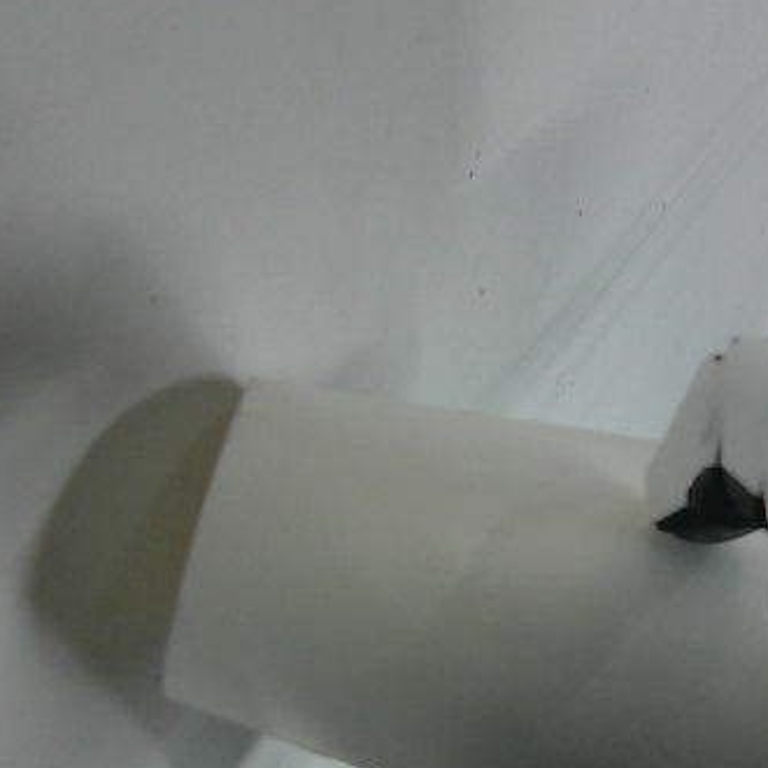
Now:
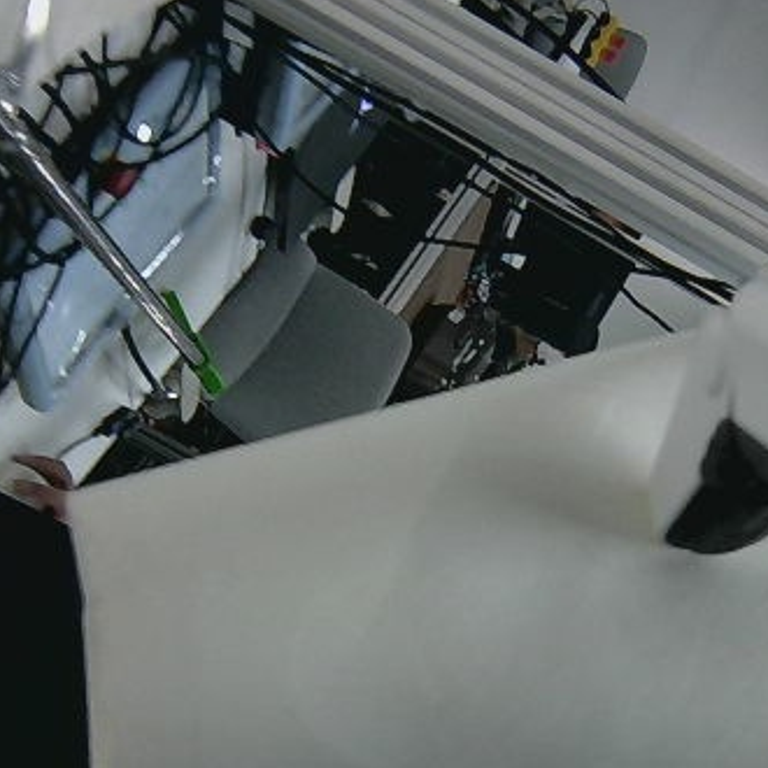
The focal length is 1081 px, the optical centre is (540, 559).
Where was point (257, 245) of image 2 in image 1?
hidden
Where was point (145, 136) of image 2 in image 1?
hidden
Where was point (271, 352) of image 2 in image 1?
hidden
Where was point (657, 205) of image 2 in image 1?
out of view
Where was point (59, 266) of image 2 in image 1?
hidden
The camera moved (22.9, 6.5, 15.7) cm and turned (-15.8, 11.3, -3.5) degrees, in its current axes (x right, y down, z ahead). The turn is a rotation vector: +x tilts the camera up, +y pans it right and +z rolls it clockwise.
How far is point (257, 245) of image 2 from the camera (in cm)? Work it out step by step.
In image 1: hidden, so can't triangulate
Depth ≈ 137.5 cm
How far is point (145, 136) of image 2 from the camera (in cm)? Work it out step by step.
In image 1: hidden, so can't triangulate
Depth ≈ 82.5 cm
